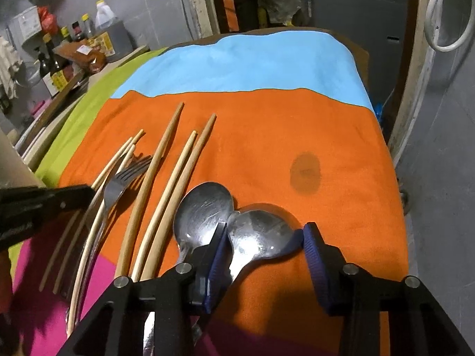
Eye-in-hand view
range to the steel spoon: 104 mm
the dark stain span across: 21 mm
